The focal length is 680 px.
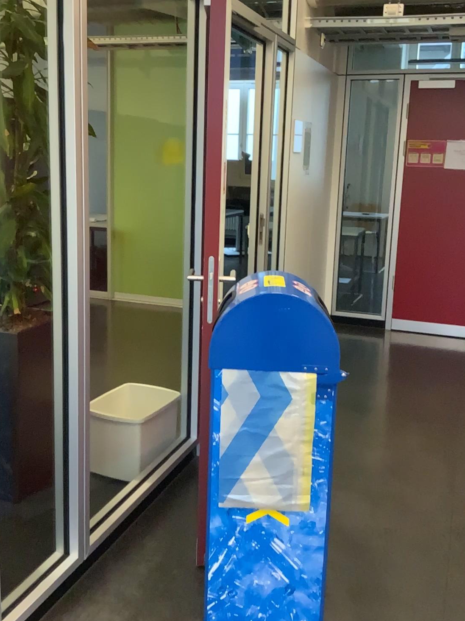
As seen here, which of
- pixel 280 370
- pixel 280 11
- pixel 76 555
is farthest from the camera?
pixel 280 11

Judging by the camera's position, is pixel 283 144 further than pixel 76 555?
Yes

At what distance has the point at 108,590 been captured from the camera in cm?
232

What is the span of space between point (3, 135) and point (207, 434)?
1.58 m

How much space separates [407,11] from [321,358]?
3235 mm

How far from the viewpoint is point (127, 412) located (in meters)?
2.73

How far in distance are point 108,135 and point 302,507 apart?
171cm

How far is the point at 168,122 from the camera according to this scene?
9.67ft

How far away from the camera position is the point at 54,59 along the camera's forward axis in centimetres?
244

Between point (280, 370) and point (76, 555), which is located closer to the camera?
point (280, 370)

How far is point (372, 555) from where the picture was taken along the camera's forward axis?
2575 millimetres

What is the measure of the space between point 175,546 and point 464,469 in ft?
4.95

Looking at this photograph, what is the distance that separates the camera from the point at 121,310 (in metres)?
2.96

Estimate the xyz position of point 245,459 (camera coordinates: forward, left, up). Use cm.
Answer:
(199, -4, -43)

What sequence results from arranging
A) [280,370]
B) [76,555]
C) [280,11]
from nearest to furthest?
[280,370] < [76,555] < [280,11]

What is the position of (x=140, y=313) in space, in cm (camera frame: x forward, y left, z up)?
(303, 41, -1)

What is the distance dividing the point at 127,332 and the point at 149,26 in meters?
1.32

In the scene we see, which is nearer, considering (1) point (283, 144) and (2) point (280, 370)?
(2) point (280, 370)

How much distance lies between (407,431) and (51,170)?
2345 millimetres

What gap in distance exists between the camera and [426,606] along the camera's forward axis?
7.57 feet

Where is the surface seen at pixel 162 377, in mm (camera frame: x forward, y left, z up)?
(3210, 329, -313)

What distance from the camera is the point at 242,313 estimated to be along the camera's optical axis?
6.30 ft

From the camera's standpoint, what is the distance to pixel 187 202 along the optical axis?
3055mm
